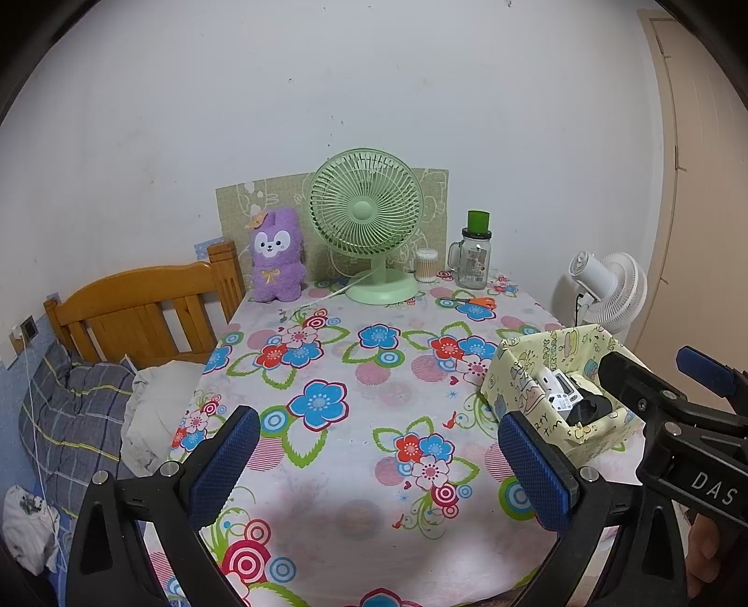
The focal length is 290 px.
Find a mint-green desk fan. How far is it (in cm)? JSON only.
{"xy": [368, 219], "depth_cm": 48.1}
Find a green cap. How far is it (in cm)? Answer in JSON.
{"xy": [478, 222], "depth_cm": 59.0}
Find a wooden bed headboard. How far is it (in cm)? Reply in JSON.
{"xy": [135, 308], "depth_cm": 65.0}
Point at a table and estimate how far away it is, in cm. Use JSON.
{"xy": [346, 471], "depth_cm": 28.5}
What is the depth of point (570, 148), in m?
0.616
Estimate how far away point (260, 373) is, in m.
0.430
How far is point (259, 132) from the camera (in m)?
0.529
